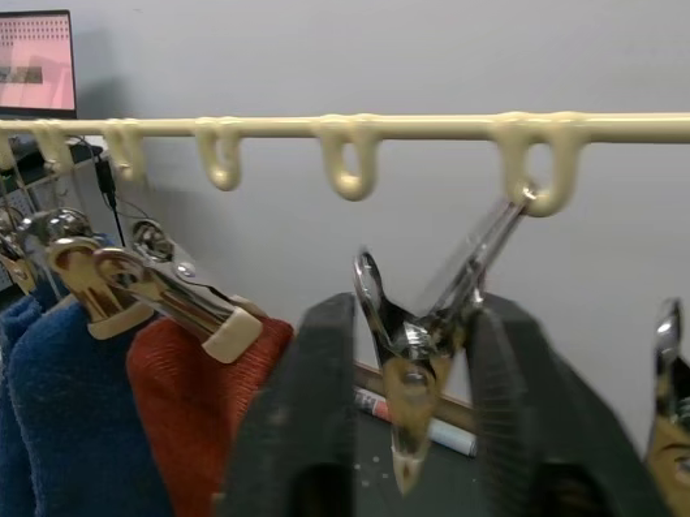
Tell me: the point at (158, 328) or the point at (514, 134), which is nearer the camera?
the point at (514, 134)
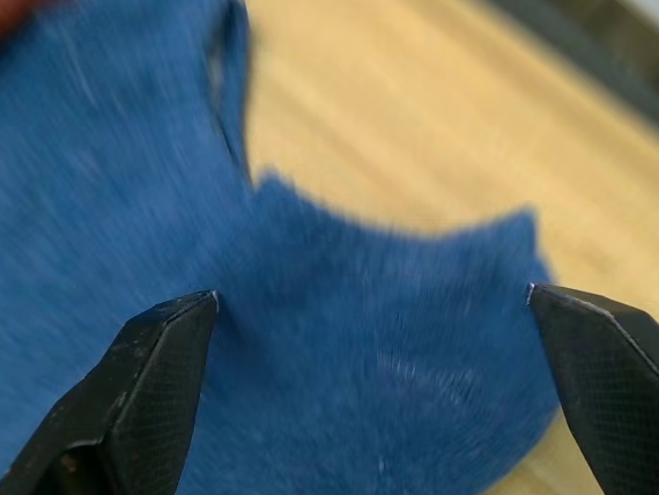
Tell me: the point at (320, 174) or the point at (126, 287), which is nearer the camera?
the point at (126, 287)
